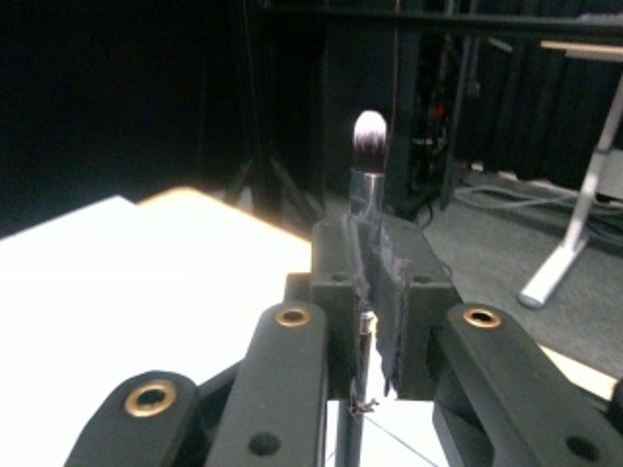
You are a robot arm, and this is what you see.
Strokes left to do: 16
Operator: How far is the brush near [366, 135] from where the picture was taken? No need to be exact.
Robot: 0.1 meters
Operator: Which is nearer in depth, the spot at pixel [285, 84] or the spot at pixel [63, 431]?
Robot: the spot at pixel [63, 431]
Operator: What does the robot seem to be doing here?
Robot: It seems to be holding a brush upright over a white surface, perhaps to move it or paint with it.
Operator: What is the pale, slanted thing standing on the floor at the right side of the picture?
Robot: It looks like a metal leg of a table or stand.
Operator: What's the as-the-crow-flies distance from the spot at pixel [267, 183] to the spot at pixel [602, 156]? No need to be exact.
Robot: 1.1 meters
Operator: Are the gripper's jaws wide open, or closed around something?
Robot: The gripper is closed around something.
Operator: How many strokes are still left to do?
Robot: There are 16 strokes left to do.
